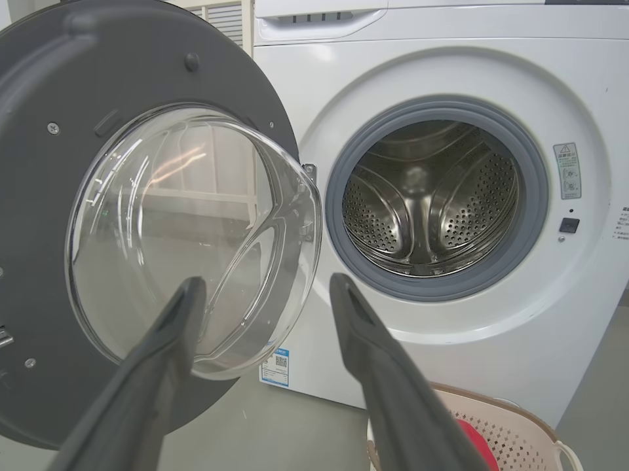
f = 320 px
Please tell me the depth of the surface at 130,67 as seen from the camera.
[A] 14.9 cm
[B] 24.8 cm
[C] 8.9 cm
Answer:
B
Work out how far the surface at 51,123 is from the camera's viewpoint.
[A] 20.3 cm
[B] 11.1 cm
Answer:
A
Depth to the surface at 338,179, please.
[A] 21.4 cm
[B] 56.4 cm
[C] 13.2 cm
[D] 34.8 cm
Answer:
B
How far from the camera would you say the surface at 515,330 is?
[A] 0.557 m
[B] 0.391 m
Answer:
A
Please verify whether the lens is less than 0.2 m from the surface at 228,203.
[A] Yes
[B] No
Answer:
B
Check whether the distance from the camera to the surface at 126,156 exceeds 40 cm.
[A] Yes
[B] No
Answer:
B
